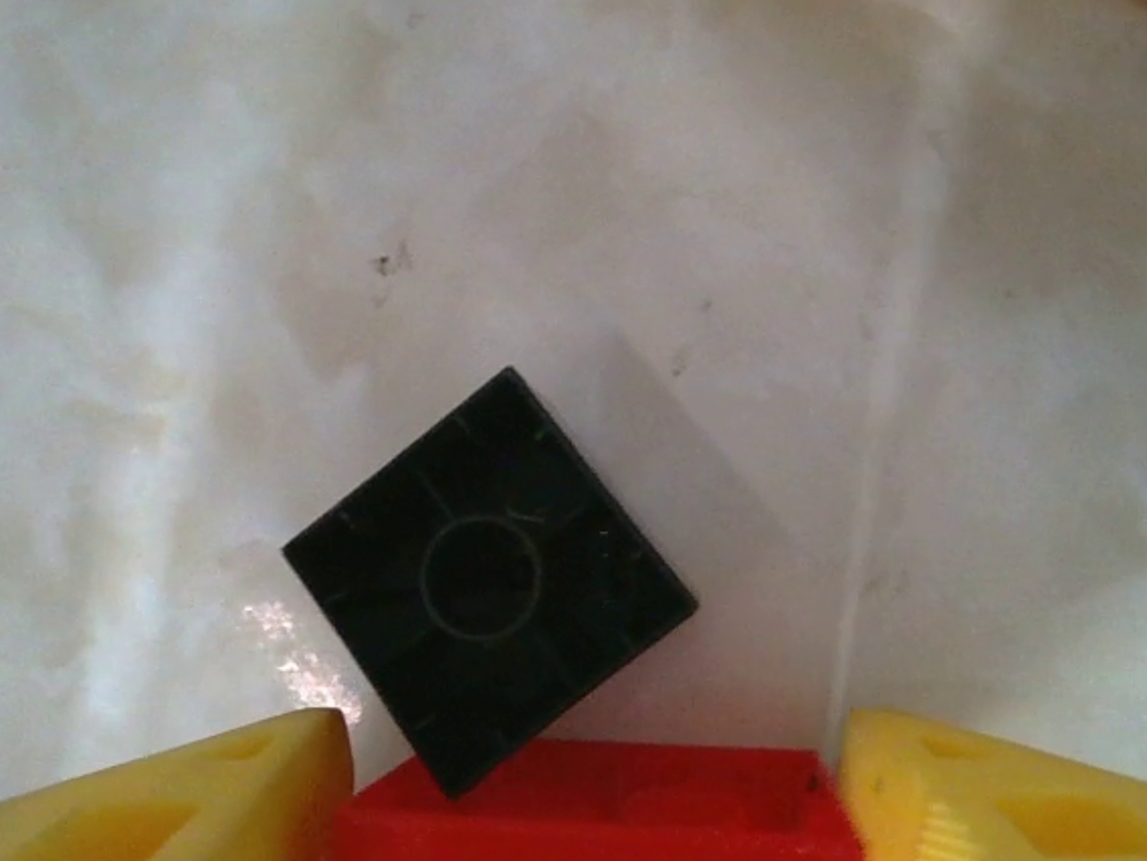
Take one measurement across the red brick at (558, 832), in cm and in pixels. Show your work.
True span ≈ 4.7 cm
Edges: (338, 832), (853, 832)
Apparent span = 853 - 338 = 515 px
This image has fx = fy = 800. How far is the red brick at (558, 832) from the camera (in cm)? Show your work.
Distance from the camera = focal length * true span / apparent span = 800 * 4.7 / 515 = 7.3 cm
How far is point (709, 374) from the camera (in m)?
0.104
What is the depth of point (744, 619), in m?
0.099
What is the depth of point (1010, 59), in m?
0.104
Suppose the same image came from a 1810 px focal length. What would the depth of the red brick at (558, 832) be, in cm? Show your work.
Distance from the camera = focal length * true span / apparent span = 1810 * 4.7 / 515 = 16.5 cm
